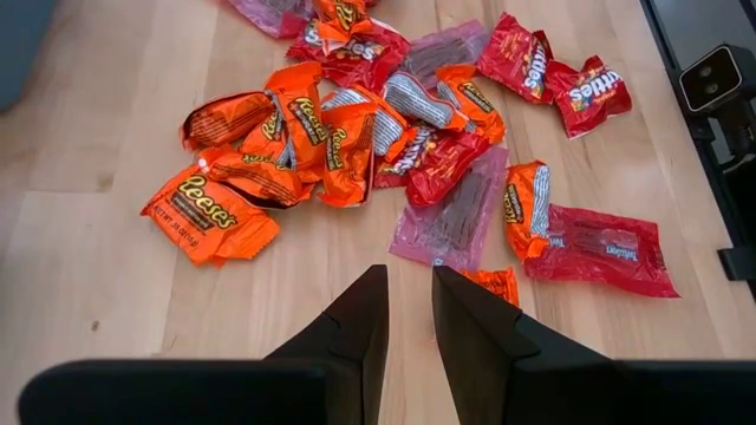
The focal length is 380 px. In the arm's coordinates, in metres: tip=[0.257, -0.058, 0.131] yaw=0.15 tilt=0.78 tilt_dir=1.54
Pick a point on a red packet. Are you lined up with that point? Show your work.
Red packet: pixel (592, 92)
Where the gripper would land if lowered straight down: (360, 337)
Offset right in the picture ≈ 0.189 m
Offset up in the picture ≈ 0.196 m
Picture right, in the arm's axes = (cos(yaw), sin(yaw)) = (cos(0.15), sin(0.15)) = (0.989, 0.149)
Picture up, in the arm's axes = (-sin(yaw), cos(yaw)) = (-0.149, 0.989)
Move = offset right × picture right + offset up × picture up = 0.189 × (0.989, 0.149) + 0.196 × (-0.149, 0.989) = (0.158, 0.222) m
New position = tip + move = (0.257, -0.058) + (0.158, 0.222) = (0.415, 0.164) m
Distance to move = √(0.158² + 0.222²) = 0.272 m
Lined up (within 0.02 m)? 0.272 ≥ 0.02, so no
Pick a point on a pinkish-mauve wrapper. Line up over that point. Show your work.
Pinkish-mauve wrapper: pixel (418, 243)
Where the gripper would land if lowered straight down: (360, 337)
Offset right in the picture ≈ 0.039 m
Offset up in the picture ≈ 0.062 m
Picture right, in the arm's axes = (cos(yaw), sin(yaw)) = (cos(0.15), sin(0.15)) = (0.989, 0.149)
Picture up, in the arm's axes = (-sin(yaw), cos(yaw)) = (-0.149, 0.989)
Move = offset right × picture right + offset up × picture up = 0.039 × (0.989, 0.149) + 0.062 × (-0.149, 0.989) = (0.029, 0.067) m
New position = tip + move = (0.257, -0.058) + (0.029, 0.067) = (0.286, 0.009) m
Distance to move = √(0.029² + 0.067²) = 0.073 m
Lined up before moving (within 0.02 m)? 0.073 ≥ 0.02, so no
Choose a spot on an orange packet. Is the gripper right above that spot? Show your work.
Orange packet: pixel (219, 229)
Where the gripper would land if lowered straight down: (360, 337)
Offset right in the picture ≈ -0.089 m
Offset up in the picture ≈ 0.059 m
Picture right, in the arm's axes = (cos(yaw), sin(yaw)) = (cos(0.15), sin(0.15)) = (0.989, 0.149)
Picture up, in the arm's axes = (-sin(yaw), cos(yaw)) = (-0.149, 0.989)
Move = offset right × picture right + offset up × picture up = -0.089 × (0.989, 0.149) + 0.059 × (-0.149, 0.989) = (-0.097, 0.045) m
New position = tip + move = (0.257, -0.058) + (-0.097, 0.045) = (0.160, -0.013) m
Distance to move = √((-0.097)² + 0.045²) = 0.107 m
Lined up (within 0.02 m)? 0.107 ≥ 0.02, so no
